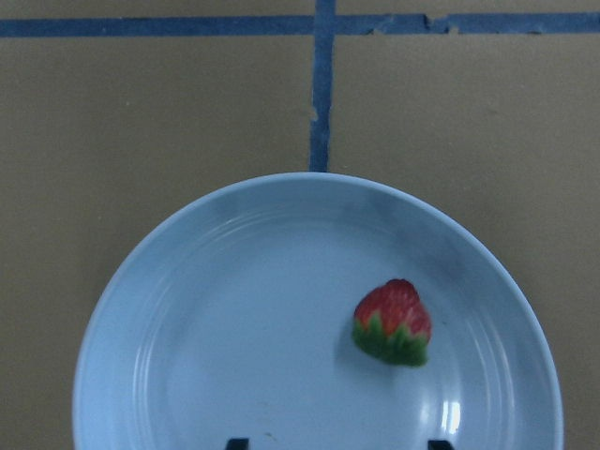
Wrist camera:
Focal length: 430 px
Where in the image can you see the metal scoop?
not visible

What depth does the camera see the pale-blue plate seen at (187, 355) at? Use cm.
20.4 cm

